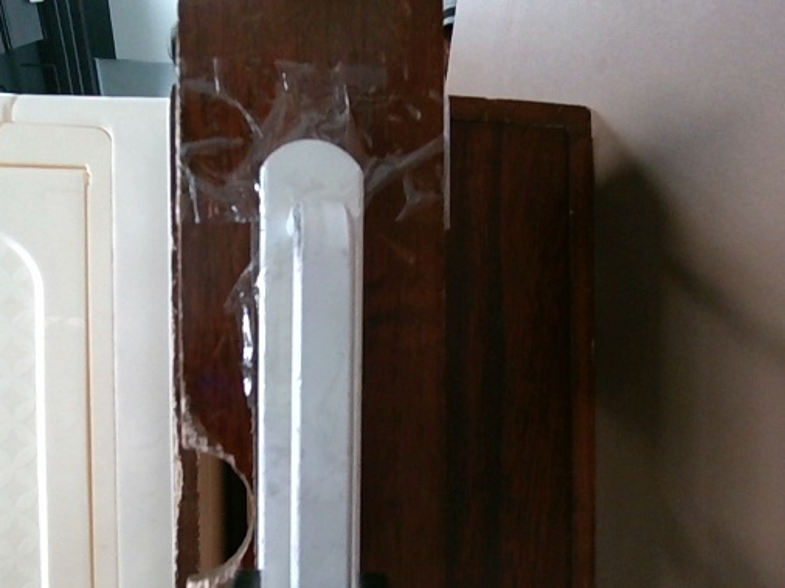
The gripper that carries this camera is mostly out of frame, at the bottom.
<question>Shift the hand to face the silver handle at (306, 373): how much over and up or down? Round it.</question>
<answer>Right: 0 cm, up: 5 cm.</answer>
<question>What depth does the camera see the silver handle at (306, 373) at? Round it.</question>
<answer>16 cm.</answer>
